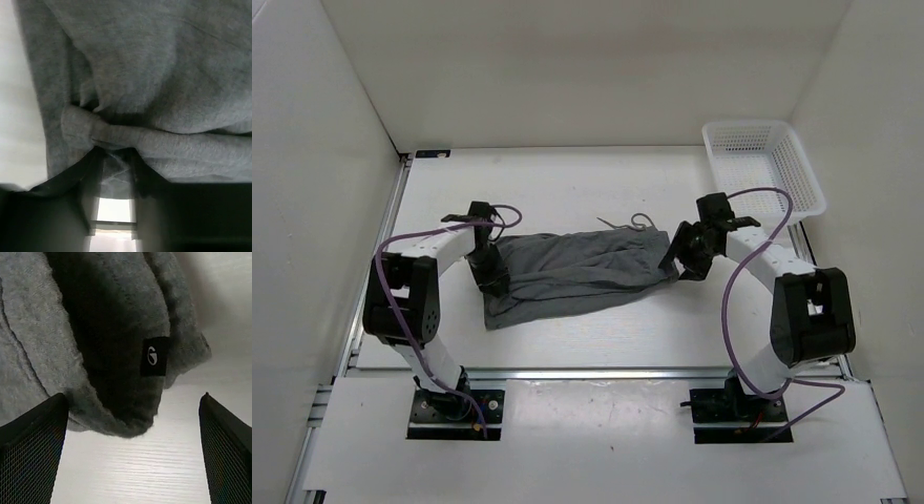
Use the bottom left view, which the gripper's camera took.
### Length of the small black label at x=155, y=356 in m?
0.018 metres.

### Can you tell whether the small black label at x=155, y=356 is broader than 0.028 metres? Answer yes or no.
No.

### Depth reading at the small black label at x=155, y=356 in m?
0.162 metres.

